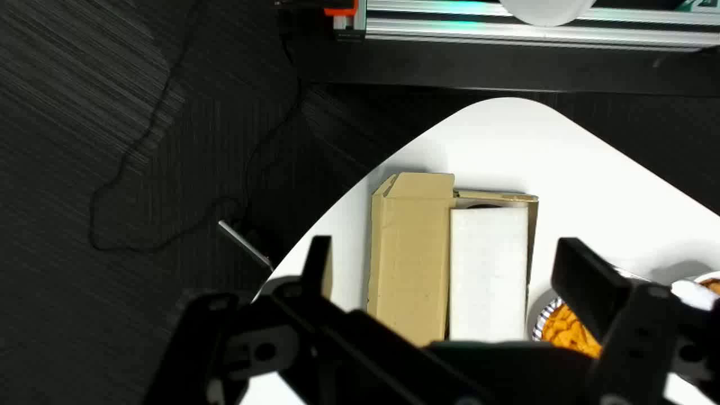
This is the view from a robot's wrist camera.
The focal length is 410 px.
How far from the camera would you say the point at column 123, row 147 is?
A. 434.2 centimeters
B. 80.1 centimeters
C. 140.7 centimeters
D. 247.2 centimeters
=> C
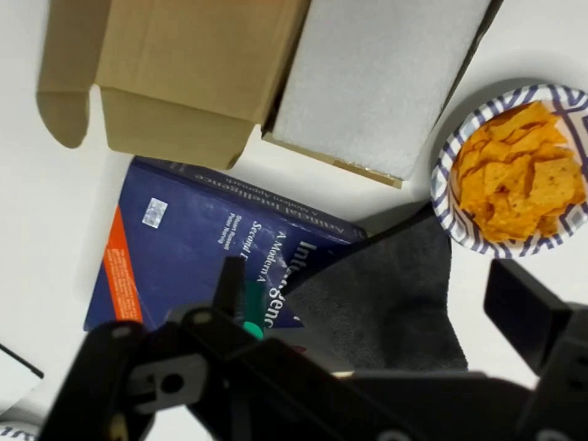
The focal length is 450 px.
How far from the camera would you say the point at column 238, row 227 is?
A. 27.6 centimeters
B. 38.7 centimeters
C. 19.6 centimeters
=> B
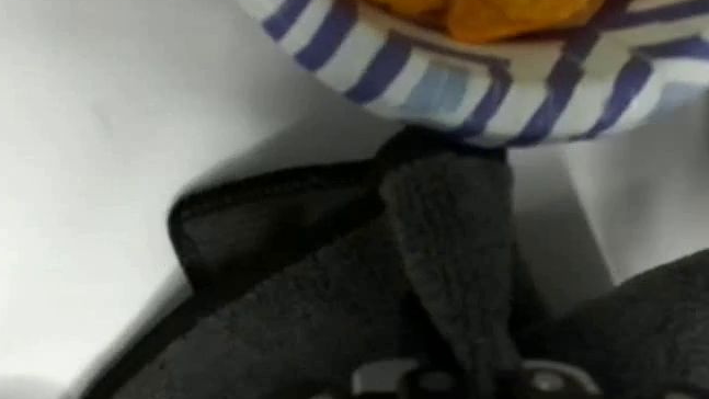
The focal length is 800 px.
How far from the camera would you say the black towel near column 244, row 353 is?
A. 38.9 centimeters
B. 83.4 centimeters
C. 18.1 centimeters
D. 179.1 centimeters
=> C
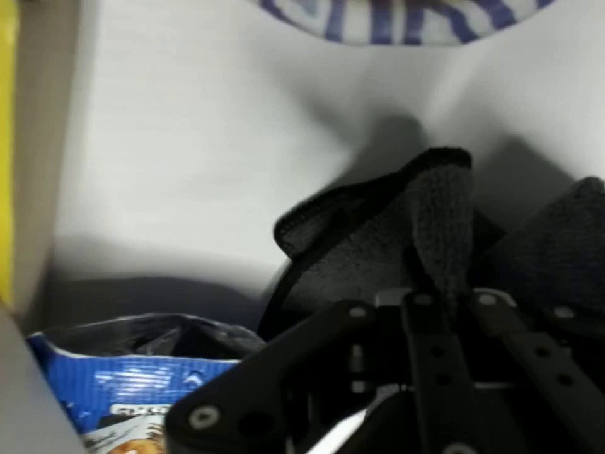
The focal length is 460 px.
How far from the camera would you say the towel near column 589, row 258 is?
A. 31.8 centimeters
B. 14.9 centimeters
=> B
